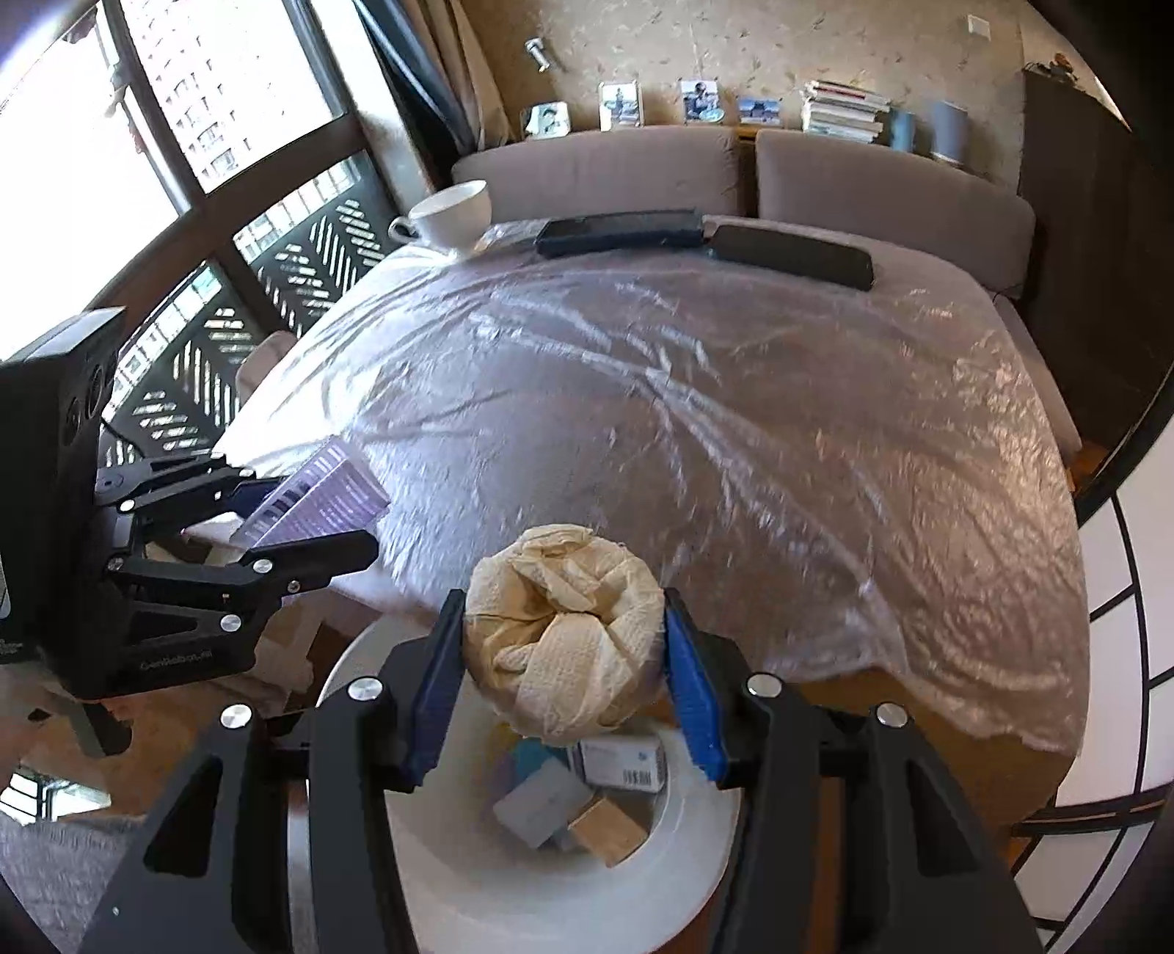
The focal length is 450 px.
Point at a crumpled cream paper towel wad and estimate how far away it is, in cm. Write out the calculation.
Location: (566, 632)
Opposite edges: (464, 635), (664, 634)
Size in pixels = √((664 - 464)² + (635 - 634)²) = 200 px
Physical size ≈ 4.6 cm
Depth = focal length × physical size / size in pixels = 450 × 4.6 / 200 = 10.3 cm
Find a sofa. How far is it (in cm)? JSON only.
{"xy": [881, 184], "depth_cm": 77.2}
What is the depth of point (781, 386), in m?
0.233
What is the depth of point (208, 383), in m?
0.947
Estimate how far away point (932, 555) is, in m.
0.158
